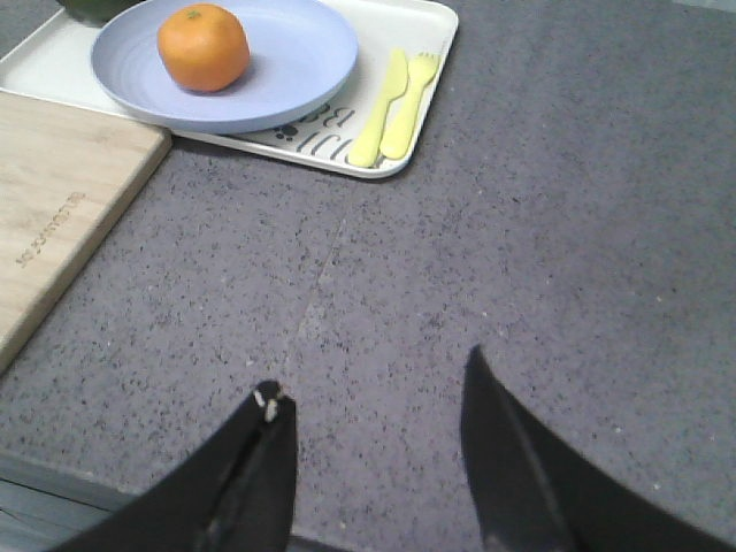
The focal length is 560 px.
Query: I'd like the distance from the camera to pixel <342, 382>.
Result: 33.6 cm
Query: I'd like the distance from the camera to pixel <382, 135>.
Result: 46.5 cm
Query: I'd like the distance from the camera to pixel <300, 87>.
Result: 51.0 cm
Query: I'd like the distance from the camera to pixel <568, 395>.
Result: 33.8 cm
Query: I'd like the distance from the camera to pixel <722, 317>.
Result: 37.6 cm
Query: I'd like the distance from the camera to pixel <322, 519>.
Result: 29.2 cm
